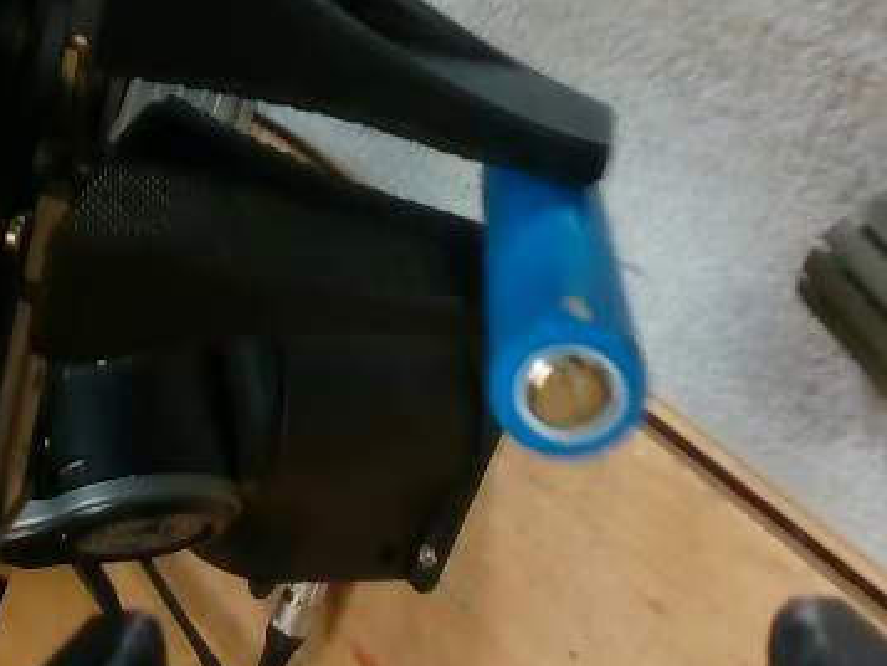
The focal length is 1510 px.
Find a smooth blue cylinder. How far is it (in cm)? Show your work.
Location: (555, 287)
Opposite edges: (488, 313), (627, 309)
Apparent span = sqrt((627 - 488)**2 + (313 - 309)**2) = 139 px
Physical span ~ 1.7 cm
Depth = focal length * physical span / apparent span = 1510 * 1.7 / 139 = 18.5 cm
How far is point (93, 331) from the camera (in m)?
0.22
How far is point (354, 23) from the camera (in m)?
0.20
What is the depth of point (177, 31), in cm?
19.6
